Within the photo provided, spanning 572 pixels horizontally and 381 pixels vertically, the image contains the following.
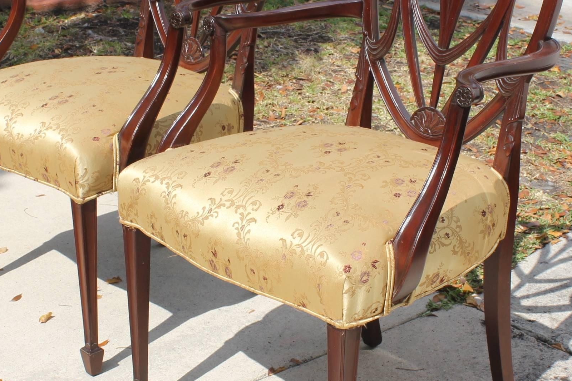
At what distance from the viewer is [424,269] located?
216 cm

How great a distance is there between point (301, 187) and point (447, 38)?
25.9 inches

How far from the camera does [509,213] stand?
8.13 ft

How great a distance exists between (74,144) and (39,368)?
61 cm

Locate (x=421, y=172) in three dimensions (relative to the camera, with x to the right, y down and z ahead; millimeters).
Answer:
(289, -39, 2302)

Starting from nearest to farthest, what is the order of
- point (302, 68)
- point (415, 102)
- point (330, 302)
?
point (330, 302)
point (415, 102)
point (302, 68)

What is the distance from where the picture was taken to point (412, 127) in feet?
8.78

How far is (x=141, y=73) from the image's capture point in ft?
9.82

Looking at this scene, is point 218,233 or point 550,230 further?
point 550,230

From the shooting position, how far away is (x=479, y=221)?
231cm

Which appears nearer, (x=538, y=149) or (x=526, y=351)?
(x=526, y=351)

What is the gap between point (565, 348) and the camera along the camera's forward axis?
286cm

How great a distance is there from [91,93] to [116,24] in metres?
2.78

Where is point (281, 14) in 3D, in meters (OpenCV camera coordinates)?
(-0.01, -0.43, 2.59)

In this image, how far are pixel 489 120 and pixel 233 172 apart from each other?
65cm

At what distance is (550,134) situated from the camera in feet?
13.8

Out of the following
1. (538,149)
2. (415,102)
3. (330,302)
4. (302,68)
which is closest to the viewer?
(330,302)

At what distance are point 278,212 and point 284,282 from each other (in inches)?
5.6

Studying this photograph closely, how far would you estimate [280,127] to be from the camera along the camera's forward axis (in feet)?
9.69

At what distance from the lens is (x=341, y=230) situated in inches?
81.8

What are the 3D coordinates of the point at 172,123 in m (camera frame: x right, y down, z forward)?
(-0.29, -0.17, 2.74)

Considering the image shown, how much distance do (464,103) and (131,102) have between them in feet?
3.41

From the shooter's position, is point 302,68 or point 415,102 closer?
point 415,102
